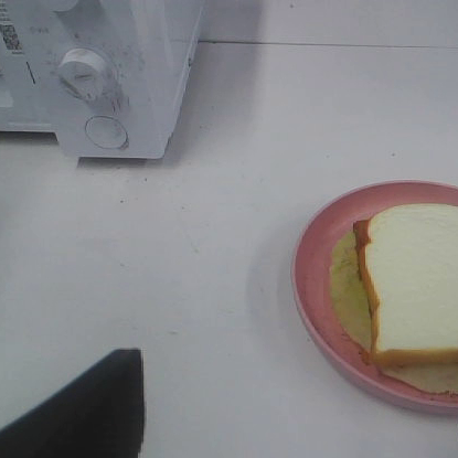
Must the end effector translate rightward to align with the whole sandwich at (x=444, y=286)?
yes
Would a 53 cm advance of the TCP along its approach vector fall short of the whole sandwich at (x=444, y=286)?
no
